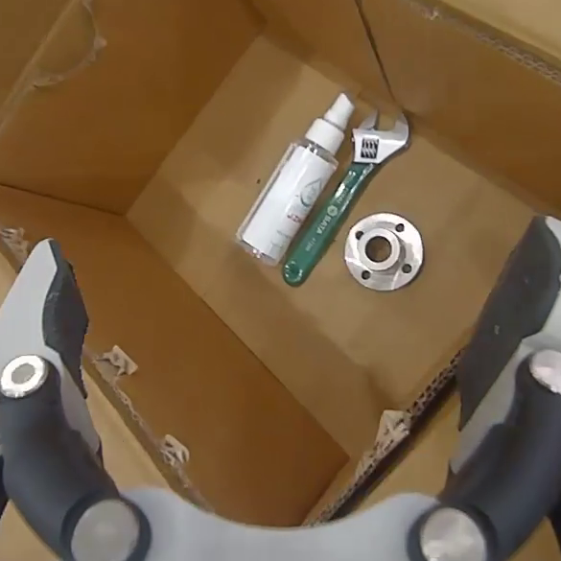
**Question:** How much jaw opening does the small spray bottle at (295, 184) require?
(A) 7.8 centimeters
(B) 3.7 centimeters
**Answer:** B

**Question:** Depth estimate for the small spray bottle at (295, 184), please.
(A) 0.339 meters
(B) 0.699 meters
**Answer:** A

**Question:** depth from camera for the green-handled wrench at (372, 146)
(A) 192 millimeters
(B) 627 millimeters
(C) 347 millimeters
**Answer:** C

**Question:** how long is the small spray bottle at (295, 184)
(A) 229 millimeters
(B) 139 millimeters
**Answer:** B

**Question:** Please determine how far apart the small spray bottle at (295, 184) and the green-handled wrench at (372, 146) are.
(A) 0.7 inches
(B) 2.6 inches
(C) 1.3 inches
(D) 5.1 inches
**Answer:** B

